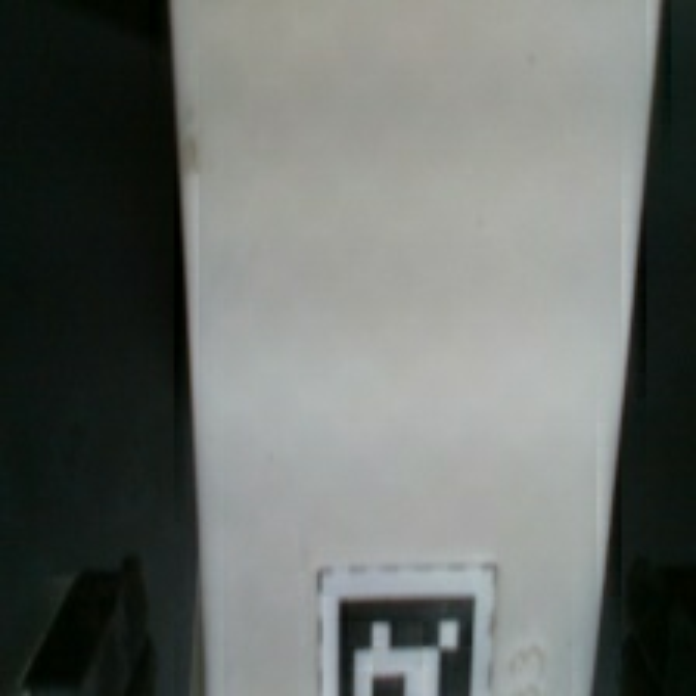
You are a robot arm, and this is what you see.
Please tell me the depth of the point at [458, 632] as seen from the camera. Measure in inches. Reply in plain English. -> 2.8 inches from the camera.
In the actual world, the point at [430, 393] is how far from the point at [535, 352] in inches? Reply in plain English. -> Straight line: 0.5 inches.
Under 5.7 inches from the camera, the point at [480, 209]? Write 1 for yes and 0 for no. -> 1
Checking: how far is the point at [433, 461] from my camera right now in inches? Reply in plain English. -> The camera is 2.6 inches from the point at [433, 461].
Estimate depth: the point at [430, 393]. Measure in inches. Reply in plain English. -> Roughly 2.5 inches from the viewpoint.
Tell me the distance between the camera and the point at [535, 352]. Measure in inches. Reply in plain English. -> The depth is 2.5 inches.
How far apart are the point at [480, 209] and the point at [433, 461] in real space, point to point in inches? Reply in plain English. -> Looks like 0.8 inches.
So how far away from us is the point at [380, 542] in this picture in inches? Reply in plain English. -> About 2.7 inches.
